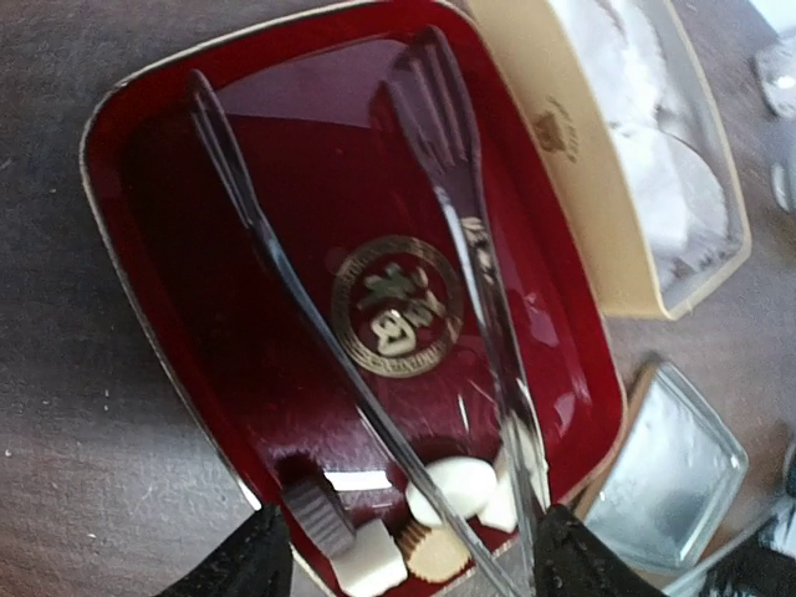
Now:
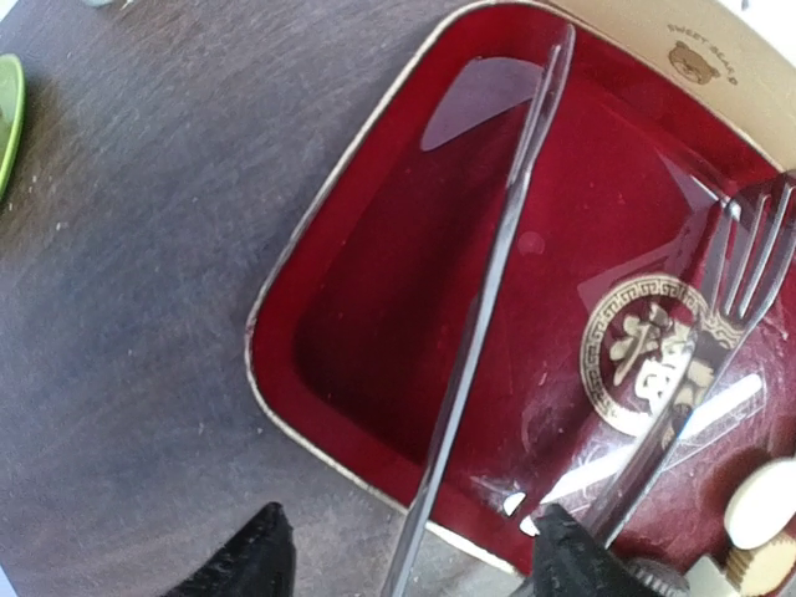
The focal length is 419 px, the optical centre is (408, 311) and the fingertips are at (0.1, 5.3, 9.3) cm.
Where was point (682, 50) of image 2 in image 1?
[549, 120]
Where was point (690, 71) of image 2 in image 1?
[547, 139]
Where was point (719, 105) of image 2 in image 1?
[555, 173]
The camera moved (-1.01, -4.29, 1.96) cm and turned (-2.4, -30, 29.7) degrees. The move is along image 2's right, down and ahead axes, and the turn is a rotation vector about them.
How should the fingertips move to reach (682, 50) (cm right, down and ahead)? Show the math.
Same point in image 1: (549, 120)
Lens distortion: too large to triangulate
Depth ≈ 10.3 cm
Right of the camera ≈ 9.3 cm
Down from the camera ≈ -8.9 cm
Offset = (right, down, depth) − fingertips = (9.3, -8.9, 10.3) − (0.1, 5.3, 9.3) = (9.2, -14.2, 1.0) cm
Between the fingers? no
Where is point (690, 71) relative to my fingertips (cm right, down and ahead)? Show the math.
Same point in image 1: (547, 139)
Lens distortion: too large to triangulate
Depth ≈ 10.9 cm
Right of the camera ≈ 10.0 cm
Down from the camera ≈ -8.5 cm
Offset = (right, down, depth) − fingertips = (10.0, -8.5, 10.9) − (0.1, 5.3, 9.3) = (9.9, -13.8, 1.6) cm
Between the fingers? no
